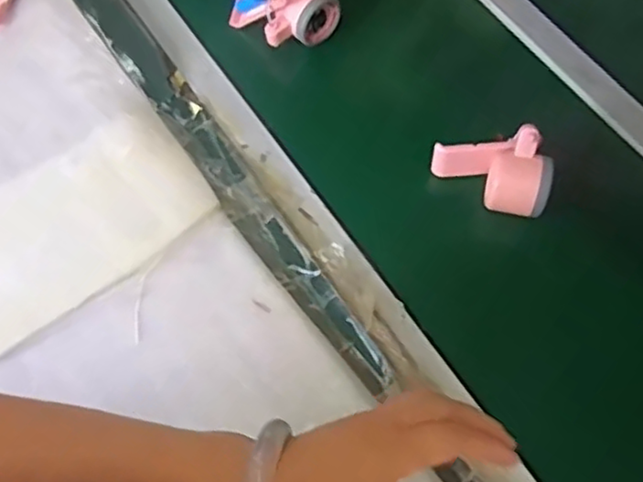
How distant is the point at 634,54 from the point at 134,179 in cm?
56.9

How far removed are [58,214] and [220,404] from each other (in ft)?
0.834

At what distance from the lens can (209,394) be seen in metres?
0.601

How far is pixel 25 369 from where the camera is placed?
0.600 meters

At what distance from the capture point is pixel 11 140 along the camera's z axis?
2.364 ft

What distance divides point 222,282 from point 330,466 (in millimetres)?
311

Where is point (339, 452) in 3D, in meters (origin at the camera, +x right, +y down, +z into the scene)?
(0.010, 0.118, 0.360)

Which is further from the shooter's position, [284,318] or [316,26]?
[316,26]

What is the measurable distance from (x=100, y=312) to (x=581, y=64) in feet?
1.915

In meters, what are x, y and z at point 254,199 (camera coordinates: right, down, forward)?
(-0.068, -0.040, 0.679)

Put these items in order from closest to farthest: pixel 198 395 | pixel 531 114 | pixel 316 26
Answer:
pixel 198 395 → pixel 316 26 → pixel 531 114

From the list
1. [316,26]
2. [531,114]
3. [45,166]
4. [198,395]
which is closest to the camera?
[198,395]

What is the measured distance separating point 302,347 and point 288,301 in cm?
4.8

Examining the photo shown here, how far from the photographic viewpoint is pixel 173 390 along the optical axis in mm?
605

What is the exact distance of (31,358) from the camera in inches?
23.82

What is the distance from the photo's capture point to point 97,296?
2.061 feet

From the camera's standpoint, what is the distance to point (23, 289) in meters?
0.630

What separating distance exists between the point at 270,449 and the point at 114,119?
18.44 inches

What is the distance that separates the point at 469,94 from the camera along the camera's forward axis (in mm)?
960

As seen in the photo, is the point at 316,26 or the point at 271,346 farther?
the point at 316,26

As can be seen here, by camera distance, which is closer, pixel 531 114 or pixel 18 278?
pixel 18 278

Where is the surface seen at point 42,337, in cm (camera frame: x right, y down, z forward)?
(-26.2, 9.2, 61.3)

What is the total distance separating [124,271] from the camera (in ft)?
2.088
